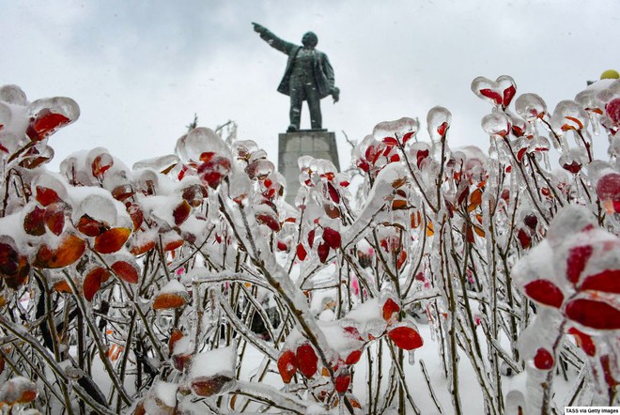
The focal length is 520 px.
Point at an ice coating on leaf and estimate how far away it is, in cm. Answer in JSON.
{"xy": [201, 145], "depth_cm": 35.4}
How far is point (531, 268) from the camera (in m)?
0.31
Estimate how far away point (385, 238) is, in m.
0.48
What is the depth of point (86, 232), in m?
0.38
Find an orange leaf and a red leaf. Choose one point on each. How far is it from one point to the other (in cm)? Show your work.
Orange leaf: at (60, 253), depth ≈ 37.1 cm
Red leaf: at (545, 293), depth ≈ 31.2 cm
Difference across the image ≈ 32.1 cm
Depth difference = 37.1 - 31.2 = 5.9 cm
Distance = √(difference across the image² + depth difference²) = √(32.1² + 5.9²) = 32.6 cm
